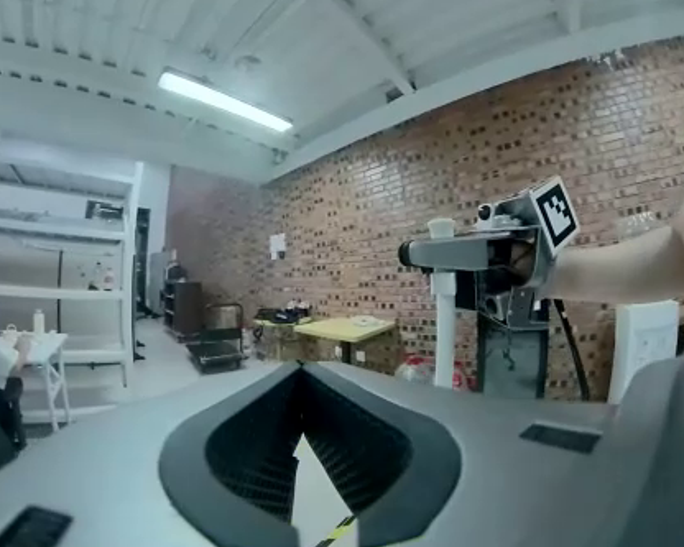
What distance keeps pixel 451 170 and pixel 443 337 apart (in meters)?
1.927

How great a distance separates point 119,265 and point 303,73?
7.813 ft

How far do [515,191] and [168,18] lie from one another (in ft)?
8.979

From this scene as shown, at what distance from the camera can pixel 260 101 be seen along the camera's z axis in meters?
2.042

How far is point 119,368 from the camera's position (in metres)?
2.200

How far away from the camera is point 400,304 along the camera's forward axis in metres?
2.122

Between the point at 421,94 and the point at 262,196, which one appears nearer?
the point at 421,94

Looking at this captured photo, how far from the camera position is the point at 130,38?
891 millimetres

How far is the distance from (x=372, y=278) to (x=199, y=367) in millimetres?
2382

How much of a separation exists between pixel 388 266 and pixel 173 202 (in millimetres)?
6924

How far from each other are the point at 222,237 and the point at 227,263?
50.8 centimetres

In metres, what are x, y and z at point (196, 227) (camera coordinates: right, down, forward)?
(-3.161, -0.936, 4.752)

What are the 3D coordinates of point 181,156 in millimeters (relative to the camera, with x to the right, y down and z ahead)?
(-1778, -1274, 2199)

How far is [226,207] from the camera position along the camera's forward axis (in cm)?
391.7

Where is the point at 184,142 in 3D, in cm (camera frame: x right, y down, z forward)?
(-169.5, -140.7, 210.8)

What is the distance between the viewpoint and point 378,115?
2110 mm

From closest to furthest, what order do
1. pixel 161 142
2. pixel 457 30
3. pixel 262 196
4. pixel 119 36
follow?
pixel 119 36
pixel 457 30
pixel 161 142
pixel 262 196

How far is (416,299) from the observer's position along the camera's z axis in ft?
6.679

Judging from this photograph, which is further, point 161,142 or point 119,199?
point 161,142

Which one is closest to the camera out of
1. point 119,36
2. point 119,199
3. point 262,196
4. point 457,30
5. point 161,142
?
point 119,36

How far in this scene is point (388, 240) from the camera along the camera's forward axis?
2164 mm

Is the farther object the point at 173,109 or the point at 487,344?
the point at 173,109

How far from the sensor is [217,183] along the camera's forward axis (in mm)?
4166
